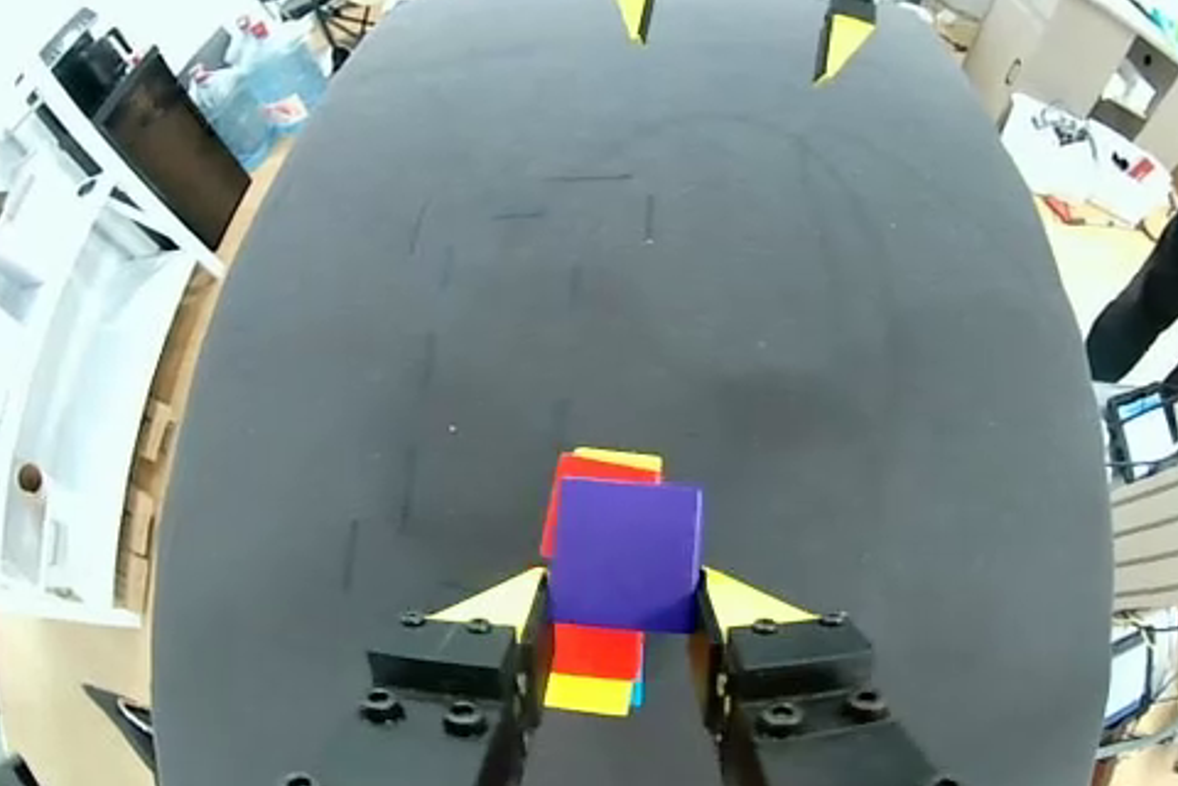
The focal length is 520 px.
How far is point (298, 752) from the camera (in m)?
0.204
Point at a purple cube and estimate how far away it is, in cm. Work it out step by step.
Pixel: (627, 553)
Edge pixels: (554, 549), (699, 560)
Apparent span = sqrt((699 - 554)^2 + (560 - 549)^2) = 145 px
True span ≈ 3.0 cm
Depth = focal length * true span / apparent span = 520 * 3.0 / 145 = 10.8 cm
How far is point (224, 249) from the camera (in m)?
1.340
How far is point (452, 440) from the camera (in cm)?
27.8
